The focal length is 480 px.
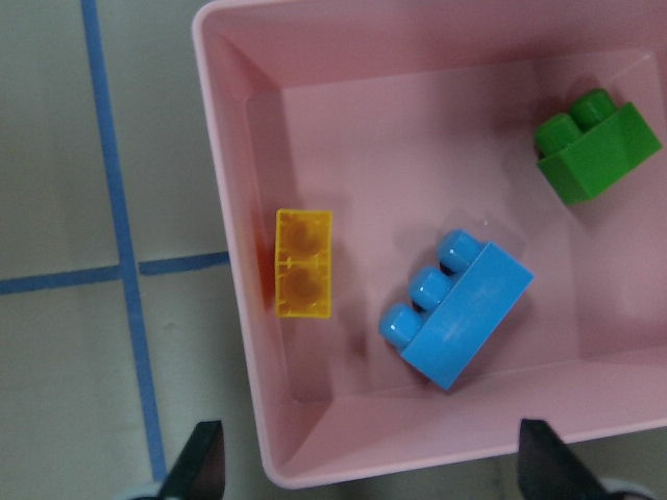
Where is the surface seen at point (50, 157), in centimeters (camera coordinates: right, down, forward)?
(-19.2, -6.4, 32.5)

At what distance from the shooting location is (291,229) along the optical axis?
0.296 m

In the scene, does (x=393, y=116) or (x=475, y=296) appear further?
(x=393, y=116)

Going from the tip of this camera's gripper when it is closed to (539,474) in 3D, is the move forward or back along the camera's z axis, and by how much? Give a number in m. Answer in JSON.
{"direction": "back", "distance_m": 0.031}

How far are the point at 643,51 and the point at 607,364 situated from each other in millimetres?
228

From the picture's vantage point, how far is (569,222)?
34.6 centimetres

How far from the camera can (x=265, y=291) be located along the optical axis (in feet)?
0.933

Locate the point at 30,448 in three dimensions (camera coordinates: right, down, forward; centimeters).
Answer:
(-20.6, 13.3, 32.4)

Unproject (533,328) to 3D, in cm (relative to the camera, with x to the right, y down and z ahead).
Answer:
(14.0, 5.5, 34.4)

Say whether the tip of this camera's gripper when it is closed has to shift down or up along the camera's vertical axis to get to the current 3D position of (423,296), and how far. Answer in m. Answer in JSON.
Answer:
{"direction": "up", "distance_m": 0.029}

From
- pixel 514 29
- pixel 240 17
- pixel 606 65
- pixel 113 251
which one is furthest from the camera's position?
pixel 606 65

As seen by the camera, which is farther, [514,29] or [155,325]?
[155,325]

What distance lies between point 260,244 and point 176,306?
0.262 ft

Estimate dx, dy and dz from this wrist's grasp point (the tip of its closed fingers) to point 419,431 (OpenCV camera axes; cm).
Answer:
(3.4, 4.2, 10.7)

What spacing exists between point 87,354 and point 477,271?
10.45 inches

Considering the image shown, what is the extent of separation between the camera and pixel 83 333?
1.072ft

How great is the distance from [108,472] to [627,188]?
16.35 inches

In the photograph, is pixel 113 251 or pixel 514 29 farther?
pixel 113 251

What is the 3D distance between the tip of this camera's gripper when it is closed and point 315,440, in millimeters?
127

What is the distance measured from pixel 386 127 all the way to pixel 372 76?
3.6 cm

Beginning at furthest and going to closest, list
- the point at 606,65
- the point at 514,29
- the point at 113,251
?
the point at 606,65, the point at 113,251, the point at 514,29

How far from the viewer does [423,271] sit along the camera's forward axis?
12.49 inches

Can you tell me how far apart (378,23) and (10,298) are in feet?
0.965

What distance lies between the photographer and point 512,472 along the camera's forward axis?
346 millimetres

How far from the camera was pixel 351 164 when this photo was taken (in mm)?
336

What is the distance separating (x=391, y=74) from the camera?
13.23 inches

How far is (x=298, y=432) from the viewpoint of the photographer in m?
0.286
